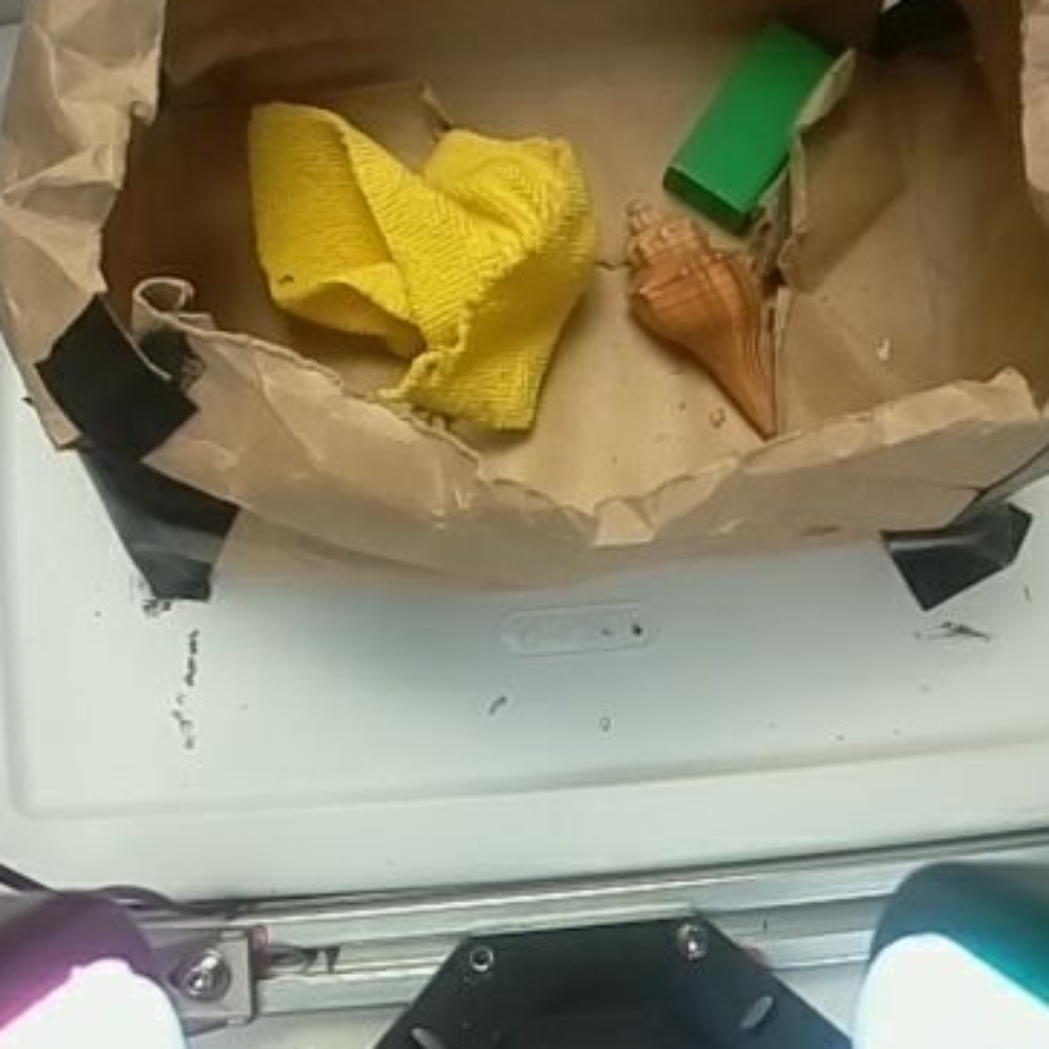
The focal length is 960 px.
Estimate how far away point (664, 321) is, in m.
0.279
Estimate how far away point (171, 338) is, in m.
0.174
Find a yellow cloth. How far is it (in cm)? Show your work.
Pixel: (462, 260)
Opposite edges: (259, 248), (581, 292)
Apparent size = √((581 − 259)² + (292 − 248)²) = 325 px
True size ≈ 9.3 cm
Depth = focal length × true size ÷ apparent size = 960 × 9.3 ÷ 325 = 27.5 cm
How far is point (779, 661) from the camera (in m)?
0.282
